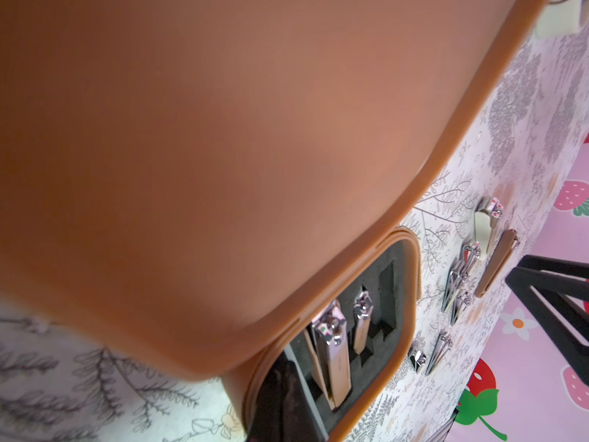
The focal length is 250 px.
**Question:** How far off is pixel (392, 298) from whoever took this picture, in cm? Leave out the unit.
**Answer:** 13.9

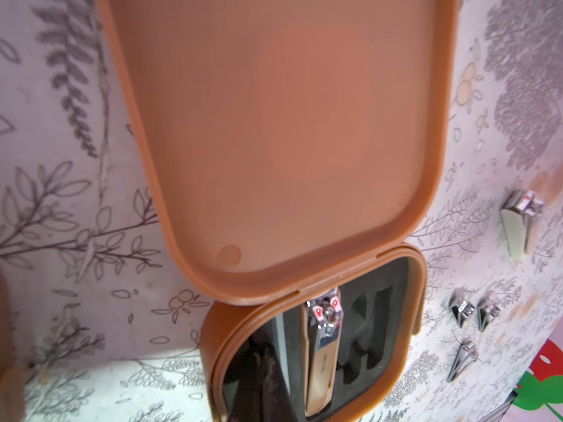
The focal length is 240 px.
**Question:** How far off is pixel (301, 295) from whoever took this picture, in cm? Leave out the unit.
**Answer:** 8.0

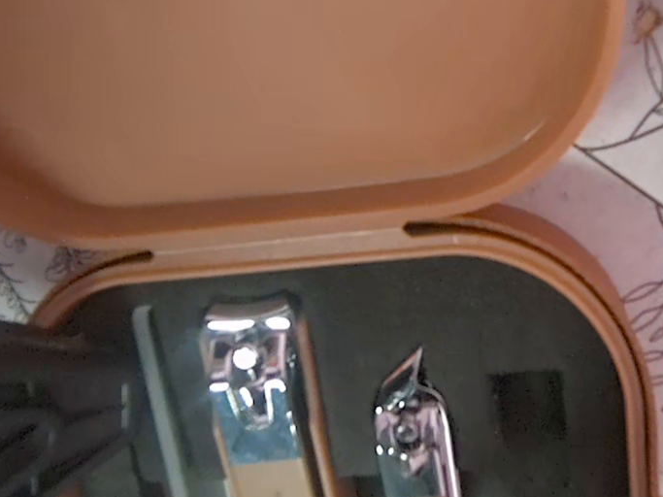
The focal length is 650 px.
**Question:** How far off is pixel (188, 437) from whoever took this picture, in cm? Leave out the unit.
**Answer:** 12.3

